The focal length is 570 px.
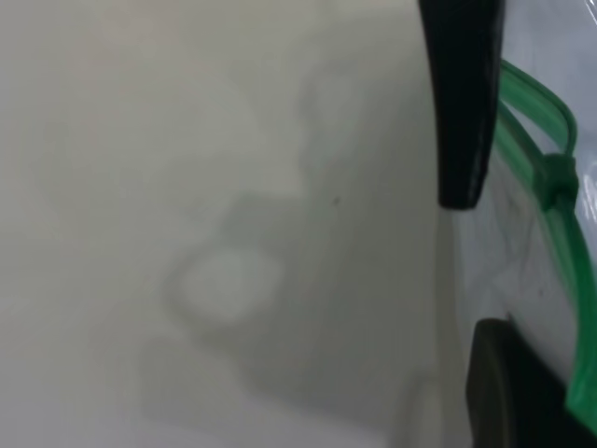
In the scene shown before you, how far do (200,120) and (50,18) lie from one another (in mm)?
105

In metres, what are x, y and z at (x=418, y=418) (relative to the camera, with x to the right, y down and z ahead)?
(0.039, 0.065, 0.198)

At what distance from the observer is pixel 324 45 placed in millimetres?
295

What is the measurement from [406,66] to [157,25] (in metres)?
0.131

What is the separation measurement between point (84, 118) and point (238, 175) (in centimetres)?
8.0

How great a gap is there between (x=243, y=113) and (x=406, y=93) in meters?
0.079

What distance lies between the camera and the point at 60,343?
208 millimetres

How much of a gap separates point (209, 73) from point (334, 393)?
16.9cm

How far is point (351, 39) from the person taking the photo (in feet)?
0.971

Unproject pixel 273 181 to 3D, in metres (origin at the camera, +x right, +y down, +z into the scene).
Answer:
(-0.014, -0.022, 0.254)

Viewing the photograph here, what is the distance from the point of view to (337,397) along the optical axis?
0.664ft

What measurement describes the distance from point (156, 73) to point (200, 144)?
5.0cm

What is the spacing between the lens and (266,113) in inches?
10.77

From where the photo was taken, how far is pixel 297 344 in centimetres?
21.3

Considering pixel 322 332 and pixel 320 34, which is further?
pixel 320 34

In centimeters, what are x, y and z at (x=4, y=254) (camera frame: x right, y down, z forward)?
(-11.9, 0.9, 22.8)

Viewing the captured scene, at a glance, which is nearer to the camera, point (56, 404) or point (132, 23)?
point (56, 404)

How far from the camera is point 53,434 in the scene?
0.622 feet

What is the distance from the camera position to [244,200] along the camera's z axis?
0.814ft

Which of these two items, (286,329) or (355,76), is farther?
(355,76)

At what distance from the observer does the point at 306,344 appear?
0.698 ft
